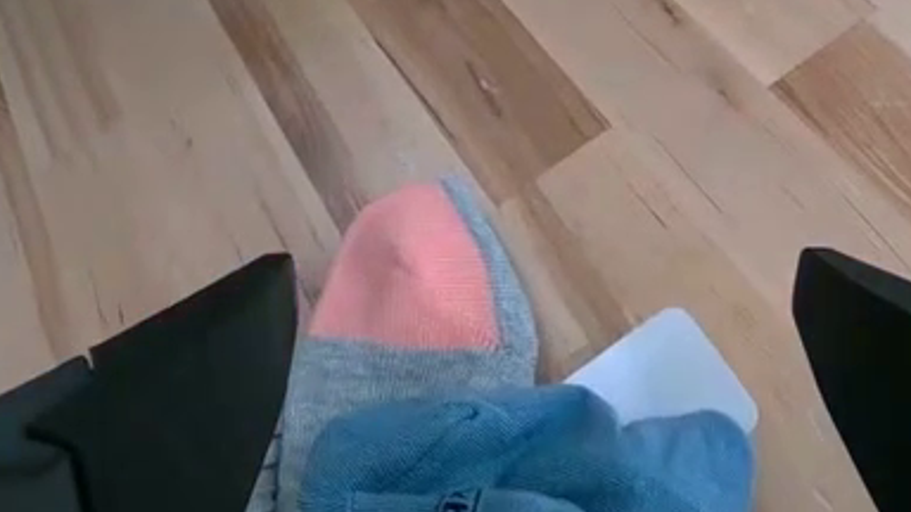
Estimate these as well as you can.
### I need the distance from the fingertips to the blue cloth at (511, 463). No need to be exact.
About 7 cm straight-line.

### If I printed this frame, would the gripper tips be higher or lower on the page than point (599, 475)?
In the frame, the gripper tips appear higher than point (599, 475).

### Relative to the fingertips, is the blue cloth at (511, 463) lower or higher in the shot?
In the shot, the blue cloth at (511, 463) appears lower than the fingertips.

